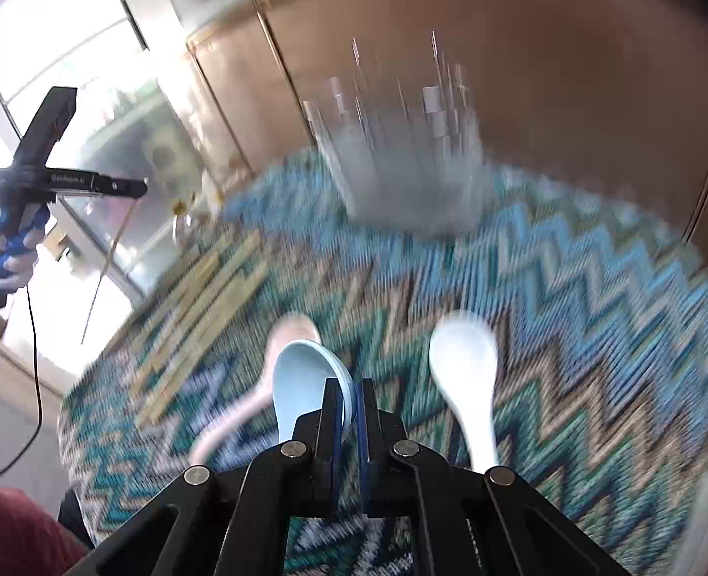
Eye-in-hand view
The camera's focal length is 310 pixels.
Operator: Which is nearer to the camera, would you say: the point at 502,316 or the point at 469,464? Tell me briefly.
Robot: Going with the point at 469,464.
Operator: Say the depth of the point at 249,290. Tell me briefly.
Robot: Roughly 29.2 centimeters.
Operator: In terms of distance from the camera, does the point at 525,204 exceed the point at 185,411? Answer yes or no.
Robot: yes
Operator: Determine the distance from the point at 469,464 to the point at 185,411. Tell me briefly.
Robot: roughly 22.3 centimeters
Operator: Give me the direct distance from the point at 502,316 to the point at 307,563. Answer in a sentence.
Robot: It's about 21.0 centimeters.
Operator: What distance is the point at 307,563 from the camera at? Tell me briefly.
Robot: Somewhere near 13.0 centimeters.
